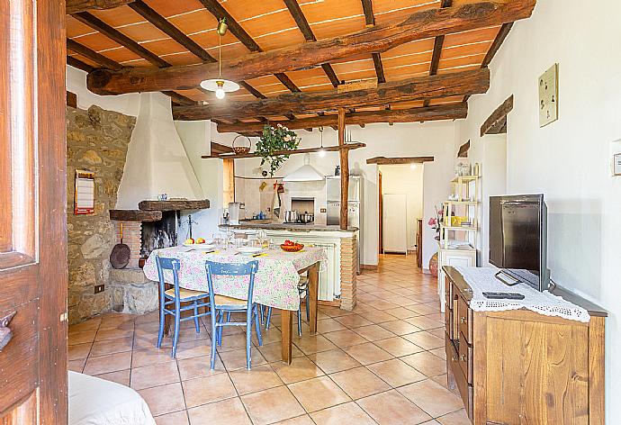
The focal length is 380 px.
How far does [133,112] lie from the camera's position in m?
5.16

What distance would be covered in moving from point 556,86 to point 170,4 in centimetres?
299

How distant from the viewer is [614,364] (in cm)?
181

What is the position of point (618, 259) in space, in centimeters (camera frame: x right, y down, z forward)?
(145, 22, 177)

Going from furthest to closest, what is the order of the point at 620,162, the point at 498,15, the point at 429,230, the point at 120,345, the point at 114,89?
1. the point at 429,230
2. the point at 114,89
3. the point at 120,345
4. the point at 498,15
5. the point at 620,162

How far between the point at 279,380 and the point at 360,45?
2.98m

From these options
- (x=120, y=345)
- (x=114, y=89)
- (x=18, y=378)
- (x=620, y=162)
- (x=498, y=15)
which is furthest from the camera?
(x=114, y=89)

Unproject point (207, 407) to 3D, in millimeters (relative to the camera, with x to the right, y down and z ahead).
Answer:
(-690, 1305, 2531)

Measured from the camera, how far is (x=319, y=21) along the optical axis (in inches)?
136

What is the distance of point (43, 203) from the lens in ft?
2.29

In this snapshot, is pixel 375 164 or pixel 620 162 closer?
pixel 620 162

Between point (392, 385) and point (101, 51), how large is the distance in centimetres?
437

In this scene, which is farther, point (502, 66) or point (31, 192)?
point (502, 66)

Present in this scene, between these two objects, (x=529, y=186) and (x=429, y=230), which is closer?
(x=529, y=186)

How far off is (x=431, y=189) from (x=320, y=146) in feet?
8.13

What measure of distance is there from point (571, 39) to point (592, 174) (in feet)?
2.85

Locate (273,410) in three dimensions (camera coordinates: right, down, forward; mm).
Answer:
(-247, 1305, 2498)

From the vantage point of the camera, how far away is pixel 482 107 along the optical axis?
4.88 metres

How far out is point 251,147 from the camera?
8844 millimetres

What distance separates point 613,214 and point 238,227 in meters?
4.56

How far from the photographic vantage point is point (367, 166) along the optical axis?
25.6ft

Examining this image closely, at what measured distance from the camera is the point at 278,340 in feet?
12.2

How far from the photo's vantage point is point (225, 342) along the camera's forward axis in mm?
3688
